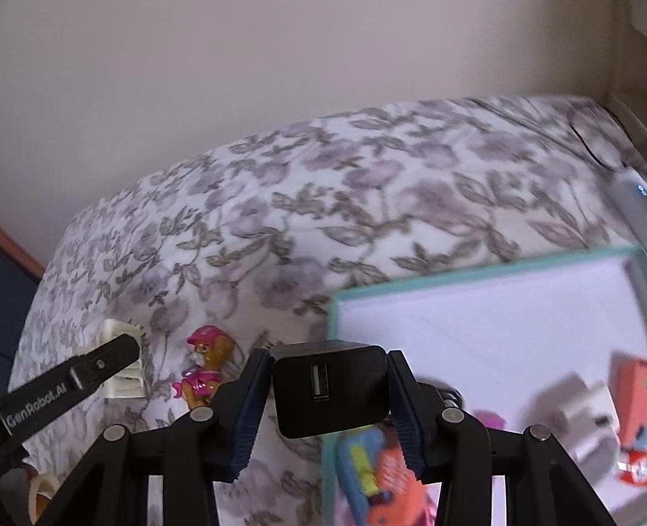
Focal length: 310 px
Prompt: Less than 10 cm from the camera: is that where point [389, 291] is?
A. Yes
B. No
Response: B. No

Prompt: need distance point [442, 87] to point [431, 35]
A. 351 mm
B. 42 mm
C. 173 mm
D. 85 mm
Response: D. 85 mm

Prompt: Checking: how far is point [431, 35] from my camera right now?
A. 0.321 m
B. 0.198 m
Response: A. 0.321 m

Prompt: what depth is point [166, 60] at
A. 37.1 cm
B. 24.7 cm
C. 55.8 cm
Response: A. 37.1 cm

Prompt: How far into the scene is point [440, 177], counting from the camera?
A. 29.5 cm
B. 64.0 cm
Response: A. 29.5 cm

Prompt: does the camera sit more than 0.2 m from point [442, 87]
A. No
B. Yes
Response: B. Yes

